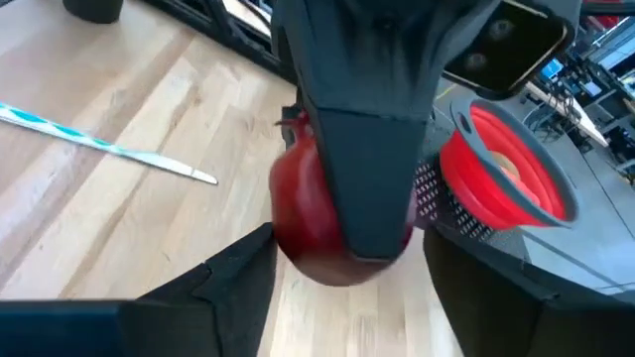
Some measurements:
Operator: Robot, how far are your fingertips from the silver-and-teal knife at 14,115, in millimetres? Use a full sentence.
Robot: The Euclidean distance from the gripper fingertips to the silver-and-teal knife at 14,115 is 386 mm.
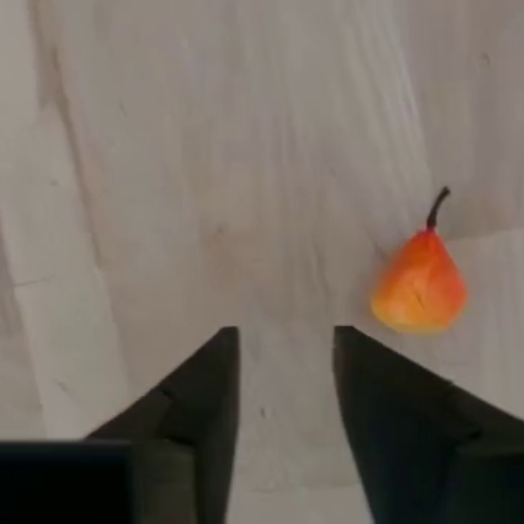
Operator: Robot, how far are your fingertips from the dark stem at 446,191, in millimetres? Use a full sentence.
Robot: The Euclidean distance from the gripper fingertips to the dark stem at 446,191 is 104 mm.
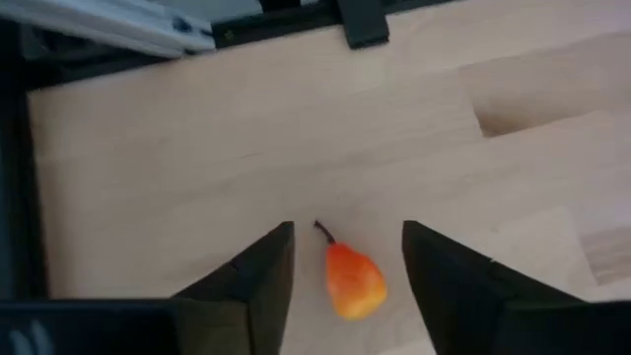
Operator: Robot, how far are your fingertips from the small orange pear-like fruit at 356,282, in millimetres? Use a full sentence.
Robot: The Euclidean distance from the gripper fingertips to the small orange pear-like fruit at 356,282 is 49 mm.
